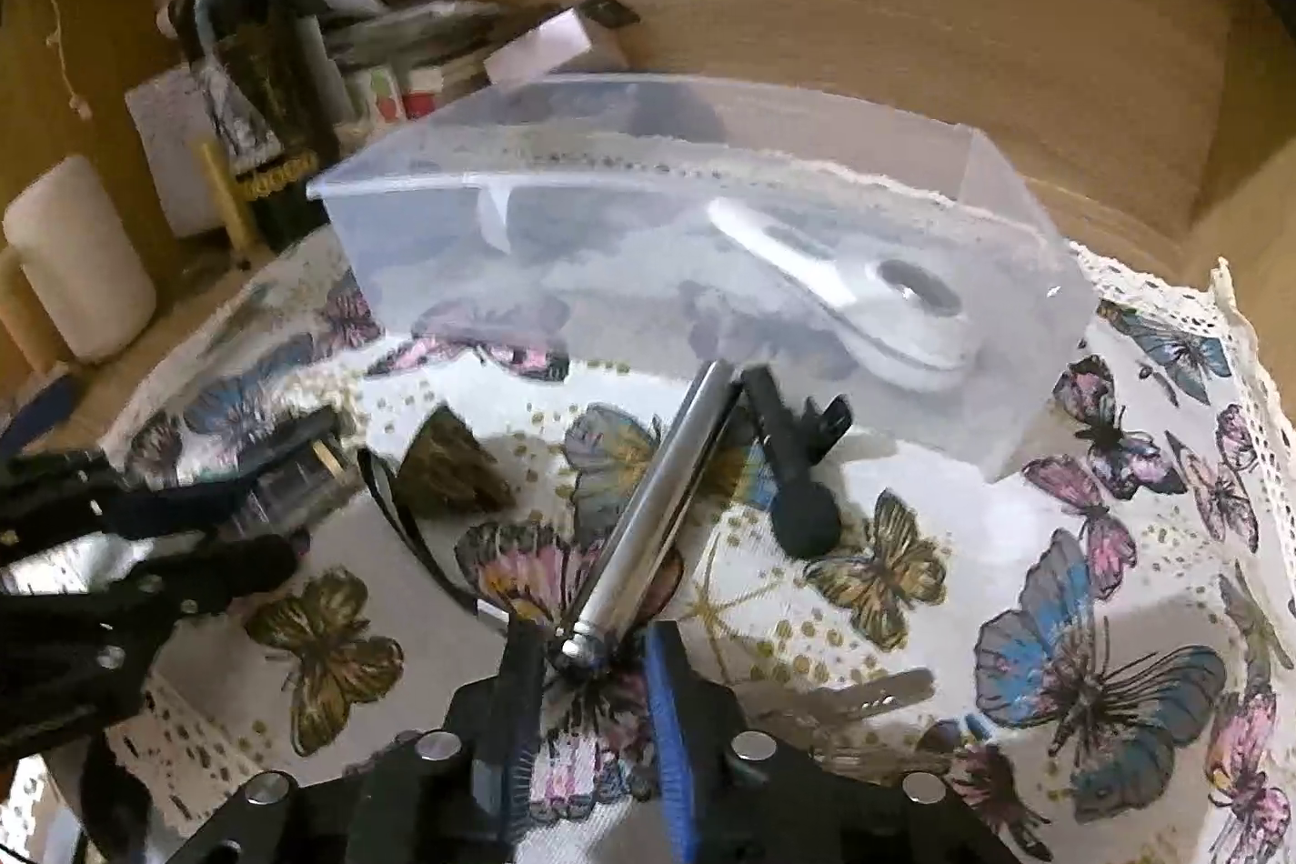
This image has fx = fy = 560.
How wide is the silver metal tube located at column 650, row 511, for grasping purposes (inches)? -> approximately 0.6 in
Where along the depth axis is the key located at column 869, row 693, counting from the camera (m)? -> approximately 0.121 m
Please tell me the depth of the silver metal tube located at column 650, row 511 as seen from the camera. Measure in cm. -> approximately 14.5 cm
